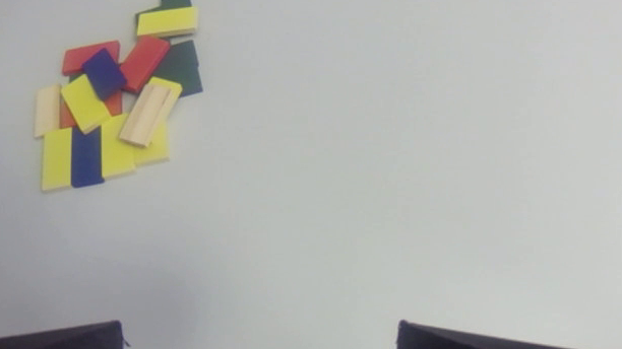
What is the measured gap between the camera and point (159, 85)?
0.273m

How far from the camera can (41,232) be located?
247mm

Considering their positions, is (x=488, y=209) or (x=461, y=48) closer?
(x=488, y=209)

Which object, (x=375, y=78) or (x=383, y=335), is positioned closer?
(x=383, y=335)

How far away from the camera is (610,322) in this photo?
236 mm

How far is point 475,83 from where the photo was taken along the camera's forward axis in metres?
0.299

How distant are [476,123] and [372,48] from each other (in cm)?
8.5

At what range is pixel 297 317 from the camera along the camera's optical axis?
0.768ft

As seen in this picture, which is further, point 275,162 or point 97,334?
point 275,162

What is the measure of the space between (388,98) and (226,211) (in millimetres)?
123

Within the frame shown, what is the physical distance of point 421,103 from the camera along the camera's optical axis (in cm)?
29.0

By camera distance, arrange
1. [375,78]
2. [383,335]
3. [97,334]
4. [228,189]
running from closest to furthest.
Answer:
1. [97,334]
2. [383,335]
3. [228,189]
4. [375,78]

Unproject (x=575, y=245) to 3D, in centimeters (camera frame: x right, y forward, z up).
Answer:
(16.7, 25.5, -4.0)

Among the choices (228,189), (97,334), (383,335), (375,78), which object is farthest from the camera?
(375,78)

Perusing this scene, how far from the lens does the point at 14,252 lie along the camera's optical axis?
24.1cm

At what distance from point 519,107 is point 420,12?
99 mm

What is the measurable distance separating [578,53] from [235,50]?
26.5cm

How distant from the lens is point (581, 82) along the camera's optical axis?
12.09 inches

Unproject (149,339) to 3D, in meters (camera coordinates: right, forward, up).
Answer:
(-0.085, 0.226, -0.087)

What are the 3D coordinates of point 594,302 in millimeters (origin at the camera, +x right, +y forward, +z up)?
(177, 241, -74)

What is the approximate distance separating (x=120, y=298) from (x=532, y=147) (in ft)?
0.879

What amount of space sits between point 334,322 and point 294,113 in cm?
12.6

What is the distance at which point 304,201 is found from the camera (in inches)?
10.24
